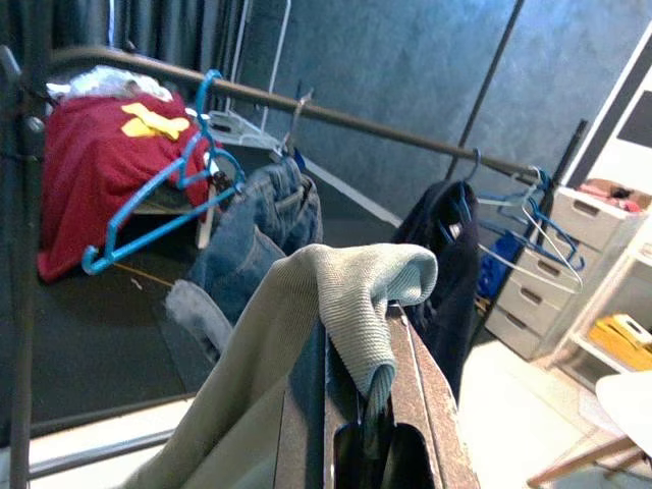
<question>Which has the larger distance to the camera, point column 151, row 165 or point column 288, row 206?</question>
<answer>Point column 151, row 165</answer>
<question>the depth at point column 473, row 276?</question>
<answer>79 cm</answer>
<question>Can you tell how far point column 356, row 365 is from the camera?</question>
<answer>7 cm</answer>
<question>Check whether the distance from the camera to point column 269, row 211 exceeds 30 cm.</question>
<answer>Yes</answer>
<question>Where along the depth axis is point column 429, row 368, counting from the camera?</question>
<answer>8 cm</answer>
